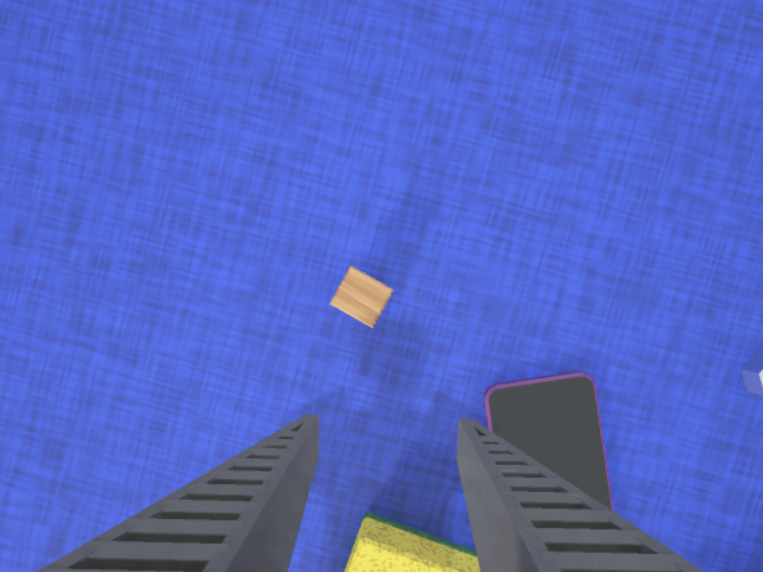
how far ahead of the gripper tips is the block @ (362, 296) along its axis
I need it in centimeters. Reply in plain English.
The block @ (362, 296) is 10.3 cm ahead.
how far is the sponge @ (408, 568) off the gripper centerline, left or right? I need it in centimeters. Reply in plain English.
1.0 cm right, more or less.
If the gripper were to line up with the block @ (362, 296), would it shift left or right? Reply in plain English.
The block @ (362, 296)? left.
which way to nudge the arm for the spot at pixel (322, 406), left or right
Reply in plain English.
Left for the spot at pixel (322, 406).
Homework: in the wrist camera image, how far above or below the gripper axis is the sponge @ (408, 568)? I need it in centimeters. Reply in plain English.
Moving 12.4 cm down aligns it.
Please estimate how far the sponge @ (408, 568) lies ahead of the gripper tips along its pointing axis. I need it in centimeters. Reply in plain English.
7.9 cm more.
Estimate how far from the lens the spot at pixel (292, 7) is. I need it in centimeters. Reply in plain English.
Depth: 26.1 cm.
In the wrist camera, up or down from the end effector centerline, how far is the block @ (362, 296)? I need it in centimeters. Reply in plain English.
Nudge it 3.2 cm up.
